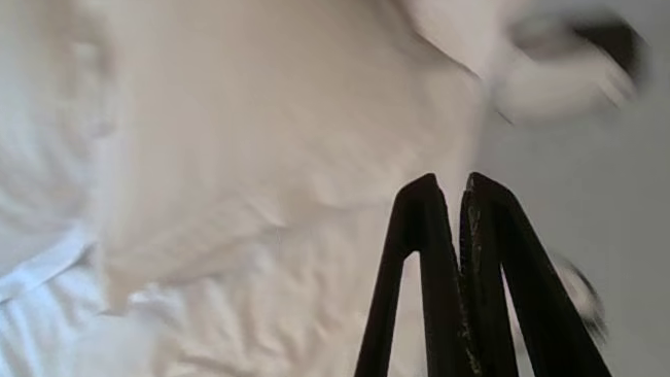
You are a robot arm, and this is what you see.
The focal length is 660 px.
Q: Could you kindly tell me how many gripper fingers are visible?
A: There are two gripper fingers visible.
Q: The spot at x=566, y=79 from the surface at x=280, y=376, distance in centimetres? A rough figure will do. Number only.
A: 45
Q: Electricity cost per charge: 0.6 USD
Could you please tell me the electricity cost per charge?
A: 0.6 USD
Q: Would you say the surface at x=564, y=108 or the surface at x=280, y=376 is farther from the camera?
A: surface at x=280, y=376
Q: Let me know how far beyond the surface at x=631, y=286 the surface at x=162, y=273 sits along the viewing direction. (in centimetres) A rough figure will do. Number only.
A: 50
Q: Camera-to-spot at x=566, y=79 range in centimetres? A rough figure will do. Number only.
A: 34
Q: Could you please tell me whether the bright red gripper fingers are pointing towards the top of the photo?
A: They point upwards, but they're black.
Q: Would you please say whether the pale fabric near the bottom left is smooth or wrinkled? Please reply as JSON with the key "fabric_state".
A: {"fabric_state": "wrinkled"}
